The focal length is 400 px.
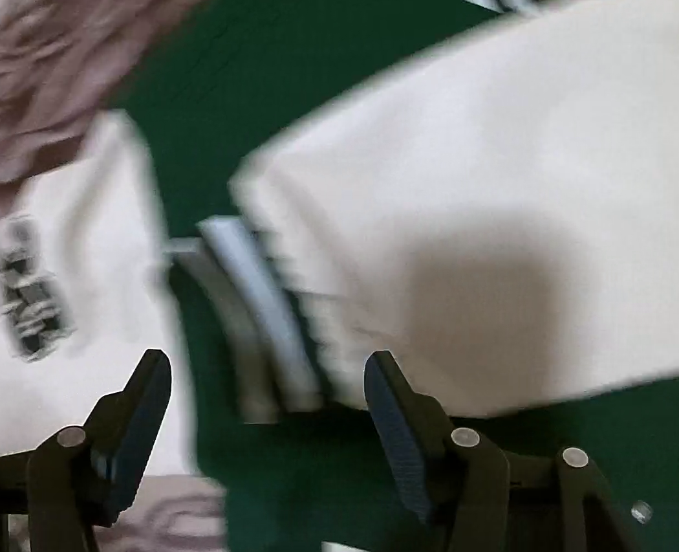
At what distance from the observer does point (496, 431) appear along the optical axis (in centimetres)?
12.7

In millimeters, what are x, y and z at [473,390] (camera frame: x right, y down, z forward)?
(47, 39, 129)

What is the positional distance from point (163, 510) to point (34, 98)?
10.14 inches

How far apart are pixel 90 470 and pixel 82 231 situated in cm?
14.4

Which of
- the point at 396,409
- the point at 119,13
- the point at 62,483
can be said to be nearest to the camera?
the point at 62,483

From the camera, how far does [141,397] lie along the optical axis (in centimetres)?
8.5

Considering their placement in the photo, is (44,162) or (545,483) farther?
(44,162)

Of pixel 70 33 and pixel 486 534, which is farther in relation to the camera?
pixel 70 33

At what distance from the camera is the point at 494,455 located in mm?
74

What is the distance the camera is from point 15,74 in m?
0.19

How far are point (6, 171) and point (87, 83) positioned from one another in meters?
0.09

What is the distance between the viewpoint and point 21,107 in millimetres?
183

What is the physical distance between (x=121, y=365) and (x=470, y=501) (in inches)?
6.48

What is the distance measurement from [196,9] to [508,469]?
0.21 metres

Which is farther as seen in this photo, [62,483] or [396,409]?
[396,409]

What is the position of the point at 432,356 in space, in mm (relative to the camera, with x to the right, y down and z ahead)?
(32, 27, 132)

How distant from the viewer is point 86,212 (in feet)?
0.55

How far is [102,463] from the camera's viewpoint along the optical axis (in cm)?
6.3

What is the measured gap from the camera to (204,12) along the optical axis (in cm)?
14.9

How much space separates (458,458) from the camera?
7.5 cm

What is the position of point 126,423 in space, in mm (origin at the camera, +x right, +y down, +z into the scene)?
(-45, 33, 75)

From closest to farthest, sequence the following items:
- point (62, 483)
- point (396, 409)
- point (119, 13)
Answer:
point (62, 483), point (396, 409), point (119, 13)

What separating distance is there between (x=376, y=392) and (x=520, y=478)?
1.85 inches
